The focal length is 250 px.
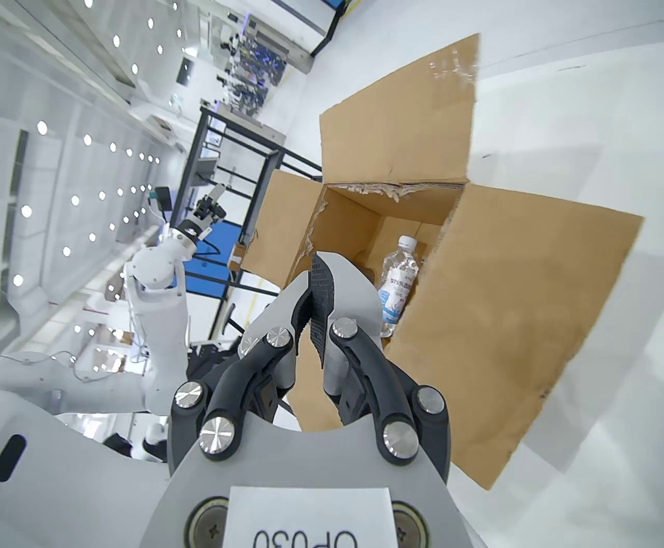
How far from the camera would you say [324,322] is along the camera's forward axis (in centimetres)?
10.7

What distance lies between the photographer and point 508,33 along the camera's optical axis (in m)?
1.00

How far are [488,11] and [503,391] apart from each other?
185.4 cm

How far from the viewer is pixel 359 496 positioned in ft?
0.16

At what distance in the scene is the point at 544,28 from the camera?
2.813ft

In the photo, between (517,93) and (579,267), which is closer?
(579,267)

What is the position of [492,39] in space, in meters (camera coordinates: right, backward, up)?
(0.838, -1.073, 1.104)

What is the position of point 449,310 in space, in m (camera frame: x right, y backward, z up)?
(0.106, -0.201, -0.035)

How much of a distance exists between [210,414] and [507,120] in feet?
1.65

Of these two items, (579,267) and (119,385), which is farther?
(119,385)

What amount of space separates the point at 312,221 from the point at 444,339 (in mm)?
328

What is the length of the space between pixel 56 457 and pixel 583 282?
0.59 metres

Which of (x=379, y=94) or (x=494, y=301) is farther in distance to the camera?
(x=379, y=94)

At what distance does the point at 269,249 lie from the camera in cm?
52.3

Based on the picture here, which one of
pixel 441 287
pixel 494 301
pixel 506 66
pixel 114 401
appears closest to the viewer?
pixel 494 301

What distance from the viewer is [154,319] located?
0.51 m

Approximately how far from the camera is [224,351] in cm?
161.4

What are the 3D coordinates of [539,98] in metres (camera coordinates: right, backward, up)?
(0.312, -0.317, 0.240)

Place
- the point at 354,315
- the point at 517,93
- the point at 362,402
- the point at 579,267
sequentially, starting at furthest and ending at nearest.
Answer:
the point at 517,93
the point at 579,267
the point at 354,315
the point at 362,402

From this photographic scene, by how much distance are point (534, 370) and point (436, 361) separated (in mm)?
69

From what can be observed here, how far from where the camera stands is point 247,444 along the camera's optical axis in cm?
5.9

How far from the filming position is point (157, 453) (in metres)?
1.54

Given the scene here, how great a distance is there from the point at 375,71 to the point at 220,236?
8.356 feet
